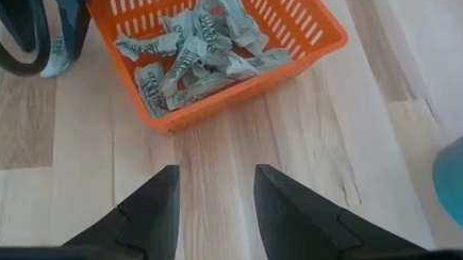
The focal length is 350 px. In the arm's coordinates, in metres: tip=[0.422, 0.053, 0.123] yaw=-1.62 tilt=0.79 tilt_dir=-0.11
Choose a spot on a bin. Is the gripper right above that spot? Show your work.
Bin: pixel (215, 26)
Where the gripper would land: (189, 231)
Error right in the picture ~ 0.018 m
Error up in the picture ~ 0.153 m
Picture right, in the arm's axes = (cos(yaw), sin(yaw)) = (cos(-1.62), sin(-1.62)) = (-0.049, -0.999)
Picture up, in the arm's axes = (-sin(yaw), cos(yaw)) = (0.999, -0.049)
Move = error right * picture right + error up * picture up = 0.018 * (-0.049, -0.999) + 0.153 * (0.999, -0.049) = (0.152, -0.025) m
Target = tip + move = (0.422, 0.053) + (0.152, -0.025) = (0.574, 0.028) m
Distance to move = sqrt(0.152**2 + (-0.025)**2) = 0.154 m
Lined up (within 0.02 m)? 0.154 >= 0.02, so no
